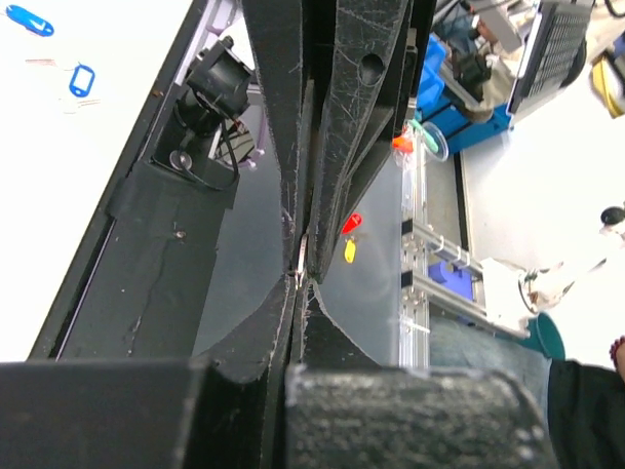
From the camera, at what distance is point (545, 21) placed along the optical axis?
1.737 ft

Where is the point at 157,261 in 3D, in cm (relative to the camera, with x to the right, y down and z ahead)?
(-18.9, 3.2, 49.0)

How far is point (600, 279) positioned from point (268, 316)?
88.39 inches

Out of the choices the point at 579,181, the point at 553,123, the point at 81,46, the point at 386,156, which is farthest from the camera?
the point at 553,123

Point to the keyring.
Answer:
(302,262)

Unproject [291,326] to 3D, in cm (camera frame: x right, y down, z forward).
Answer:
(-0.5, 2.2, 9.7)

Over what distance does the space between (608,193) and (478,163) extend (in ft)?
2.727

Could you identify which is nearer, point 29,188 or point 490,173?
point 29,188

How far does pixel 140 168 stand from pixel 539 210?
228.8 cm

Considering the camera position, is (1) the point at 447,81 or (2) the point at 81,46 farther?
(1) the point at 447,81

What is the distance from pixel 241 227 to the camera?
1.923 ft

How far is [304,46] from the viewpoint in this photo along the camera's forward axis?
0.131 meters

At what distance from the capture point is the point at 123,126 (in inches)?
20.31

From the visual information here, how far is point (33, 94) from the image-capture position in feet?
1.496

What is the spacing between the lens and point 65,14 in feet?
1.676

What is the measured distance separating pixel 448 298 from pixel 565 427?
0.365 meters

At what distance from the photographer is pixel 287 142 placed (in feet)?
0.466

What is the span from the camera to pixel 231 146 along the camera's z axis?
0.613 meters
